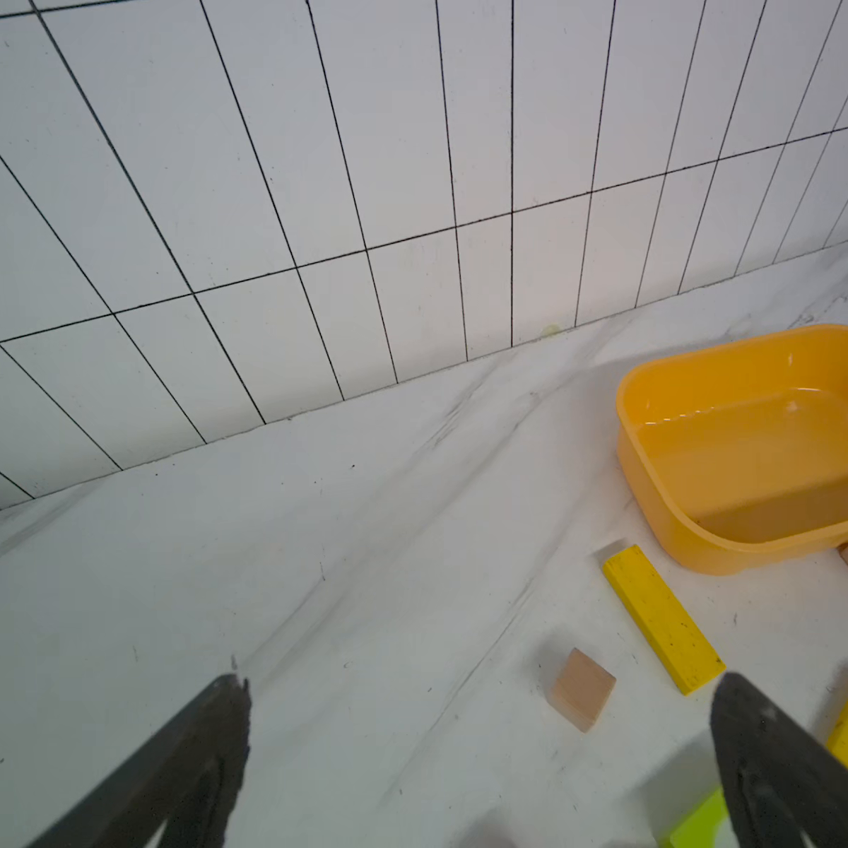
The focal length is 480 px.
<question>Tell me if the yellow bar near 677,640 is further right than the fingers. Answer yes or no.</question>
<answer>yes</answer>
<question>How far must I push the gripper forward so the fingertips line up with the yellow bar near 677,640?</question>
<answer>15.4 centimeters</answer>
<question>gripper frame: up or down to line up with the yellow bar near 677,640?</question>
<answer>down</answer>
